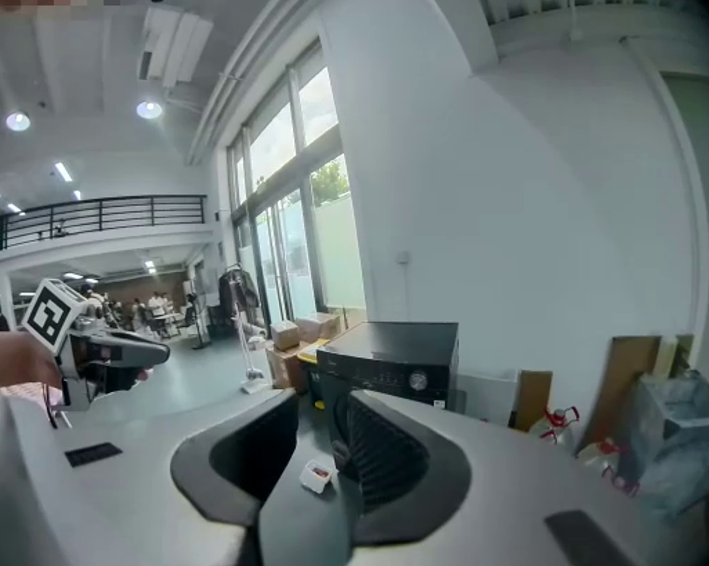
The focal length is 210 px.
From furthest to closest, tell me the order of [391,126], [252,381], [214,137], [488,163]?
[214,137], [252,381], [391,126], [488,163]

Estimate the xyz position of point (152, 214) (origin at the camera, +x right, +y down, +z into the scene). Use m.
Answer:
(-4.796, -1.691, 3.508)

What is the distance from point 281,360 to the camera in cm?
180.2

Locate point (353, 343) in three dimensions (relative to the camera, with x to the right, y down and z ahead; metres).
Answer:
(-0.003, 0.301, 1.023)

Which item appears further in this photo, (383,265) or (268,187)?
(268,187)

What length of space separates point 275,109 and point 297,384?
4.231 m

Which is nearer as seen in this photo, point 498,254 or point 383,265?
point 498,254

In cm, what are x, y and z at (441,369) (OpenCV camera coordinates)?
(30.8, 29.8, 68.6)

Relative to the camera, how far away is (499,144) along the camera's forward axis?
101.8 centimetres

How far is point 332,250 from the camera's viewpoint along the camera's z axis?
8.068ft

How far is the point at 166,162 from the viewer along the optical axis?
12.005 ft

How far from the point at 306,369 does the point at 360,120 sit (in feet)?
7.233

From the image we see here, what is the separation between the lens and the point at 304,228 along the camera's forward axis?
8.683 feet

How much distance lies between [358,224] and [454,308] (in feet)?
3.277

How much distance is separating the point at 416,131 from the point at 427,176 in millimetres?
352

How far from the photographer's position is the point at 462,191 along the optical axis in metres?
1.222

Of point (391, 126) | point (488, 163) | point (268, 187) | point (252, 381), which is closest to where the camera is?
point (488, 163)

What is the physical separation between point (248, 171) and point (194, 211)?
7.410 feet

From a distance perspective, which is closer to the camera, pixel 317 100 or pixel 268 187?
pixel 317 100

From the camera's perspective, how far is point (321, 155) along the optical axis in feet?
7.462

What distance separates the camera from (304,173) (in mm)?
2499

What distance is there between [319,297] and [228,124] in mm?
4325

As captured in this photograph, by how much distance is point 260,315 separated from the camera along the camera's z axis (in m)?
4.111
